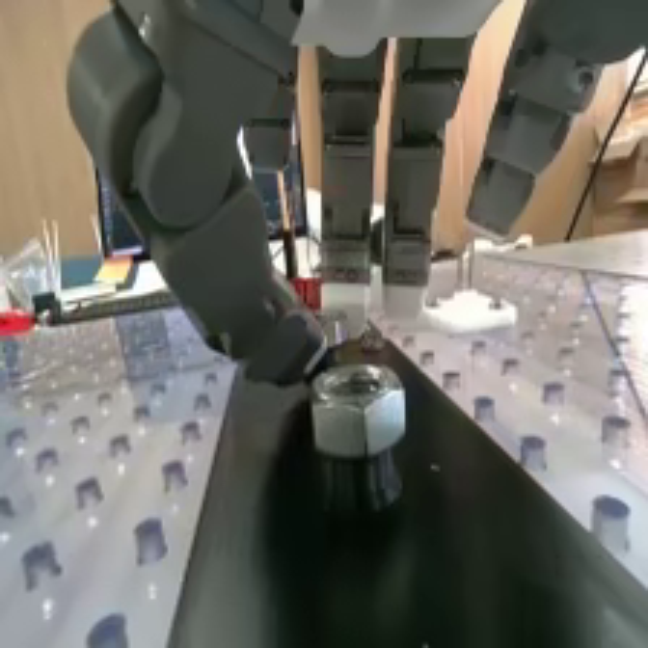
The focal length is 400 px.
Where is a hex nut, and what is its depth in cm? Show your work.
Location: (360, 409)
Endpoints: (358, 365), (358, 458)
Size in the image = 458 - 365 = 93 px
Actual size ≈ 1.8 cm
Depth = focal length × actual size / size in the image = 400 × 1.8 / 93 = 7.7 cm
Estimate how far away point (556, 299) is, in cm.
23.0
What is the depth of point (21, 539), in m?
0.098
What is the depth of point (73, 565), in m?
0.087
